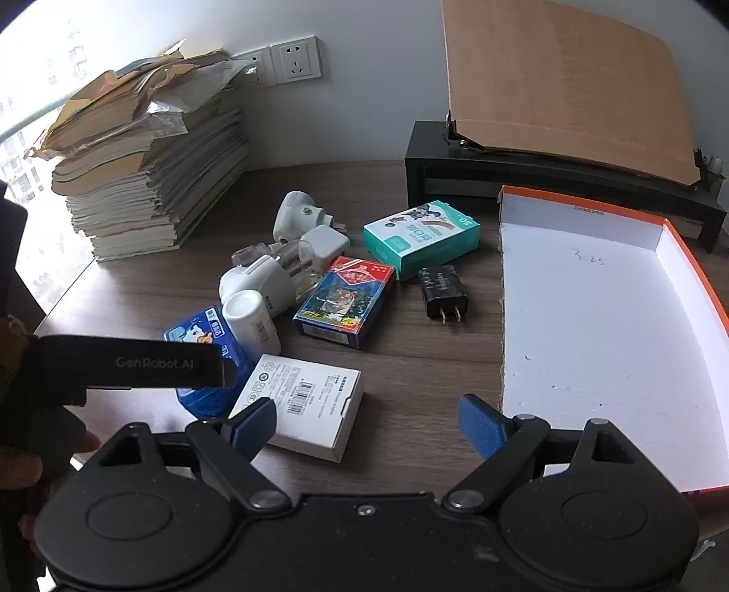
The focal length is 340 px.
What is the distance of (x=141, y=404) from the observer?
0.245 m

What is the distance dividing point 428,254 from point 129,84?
0.428 m

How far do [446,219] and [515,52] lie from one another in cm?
27.5

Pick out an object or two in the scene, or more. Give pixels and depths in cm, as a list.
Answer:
- brown board [565,78]: 30.4 cm
- flat white box [303,403]: 20.9 cm
- black stand [524,164]: 32.6 cm
- orange-rimmed white tray [592,328]: 24.9 cm

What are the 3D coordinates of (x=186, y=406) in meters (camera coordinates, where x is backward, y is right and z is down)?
(-0.212, -0.129, 0.063)

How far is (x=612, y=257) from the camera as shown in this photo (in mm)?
308

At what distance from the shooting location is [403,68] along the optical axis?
44.2 centimetres

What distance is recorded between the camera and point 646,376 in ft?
0.676

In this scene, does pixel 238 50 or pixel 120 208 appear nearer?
pixel 120 208

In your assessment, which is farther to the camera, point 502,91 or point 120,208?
point 120,208

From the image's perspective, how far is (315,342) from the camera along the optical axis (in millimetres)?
276

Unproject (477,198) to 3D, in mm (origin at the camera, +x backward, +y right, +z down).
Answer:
(-424, 149, -163)

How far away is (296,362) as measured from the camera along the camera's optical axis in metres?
0.232

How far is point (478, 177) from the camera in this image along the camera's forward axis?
39.6 cm

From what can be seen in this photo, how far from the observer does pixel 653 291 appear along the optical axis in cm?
26.7

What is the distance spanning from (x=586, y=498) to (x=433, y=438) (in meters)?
0.165

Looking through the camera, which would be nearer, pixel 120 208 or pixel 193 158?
pixel 120 208

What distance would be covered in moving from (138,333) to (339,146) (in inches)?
18.18
